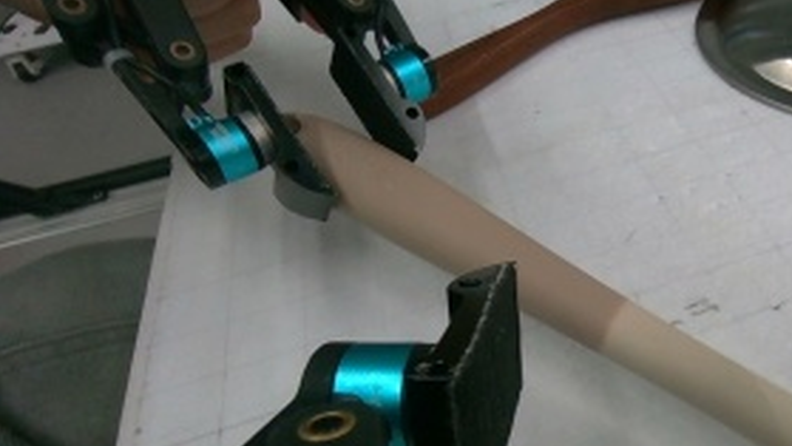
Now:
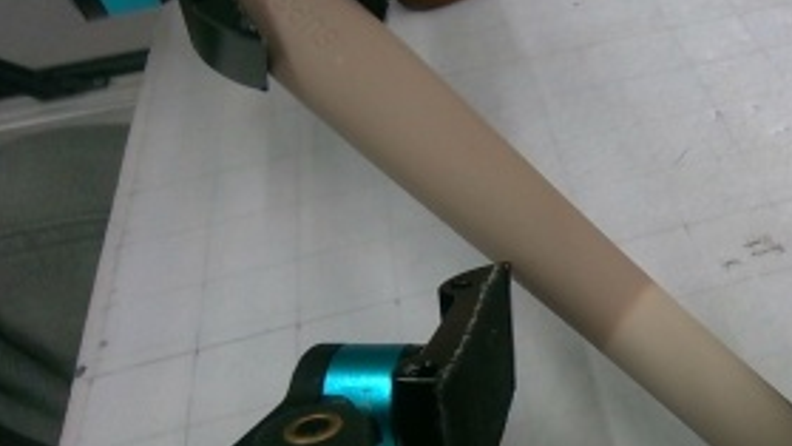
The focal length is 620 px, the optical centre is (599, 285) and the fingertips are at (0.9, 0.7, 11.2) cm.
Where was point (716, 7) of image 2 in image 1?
[656, 107]
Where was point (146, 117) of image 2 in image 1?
[169, 233]
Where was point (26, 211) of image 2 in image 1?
[54, 322]
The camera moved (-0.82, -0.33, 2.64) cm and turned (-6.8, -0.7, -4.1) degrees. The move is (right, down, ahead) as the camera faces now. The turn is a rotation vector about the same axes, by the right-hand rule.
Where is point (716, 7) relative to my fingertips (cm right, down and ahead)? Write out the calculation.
Same point in image 1: (656, 107)
Lens distortion: small
Corrected for the turn = (656, 107) rotated by (6.8, 0.7, 4.1) degrees = (682, 29)
Parallax in x = 682 - 716 = -34 px
Pixels from centre = 682 - 599 = 83 px
Depth = (focal length * move right - pixels from centre * move ahead) / parallax = (620 * (-0.82) - 83 * 2.64) / (-34) = (-508.4 - 219.12) / (-34) = -727.52 / (-34) = 21.4 cm
Right of the camera = (x - centre x) * depth / focal length = (716 - 599) * 21.4 / 620 = 4.0 cm
Down from the camera = (y - centre y) * depth / focal length = (7 - 285) * 21.4 / 620 = -9.6 cm
From the fingertips = (right, down, depth) - fingertips = (4.0, -9.6, 21.4) - (0.9, 0.7, 11.2) = (3.1, -10.3, 10.2) cm
Between the fingers? no
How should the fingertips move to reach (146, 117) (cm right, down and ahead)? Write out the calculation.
Same point in image 1: (169, 233)
Lens distortion: small
Corrected for the turn = (169, 233) rotated by (6.8, 0.7, 4.1) degrees = (179, 128)
Parallax in x = 179 - 146 = 33 px
Pixels from centre = 179 - 599 = -420 px
Depth = (focal length * move right - pixels from centre * move ahead) / parallax = (620 * (-0.82) - (-420) * 2.64) / 33 = (-508.4 - (-1108.8)) / 33 = 600.4 / 33 = 18.2 cm
Right of the camera: about -13.5 cm
Down from the camera: about -5.0 cm
From the fingertips = (right, down, depth) - fingertips = (-13.5, -5.0, 18.2) - (0.9, 0.7, 11.2) = (-14.4, -5.7, 7.0) cm
Between the fingers? no
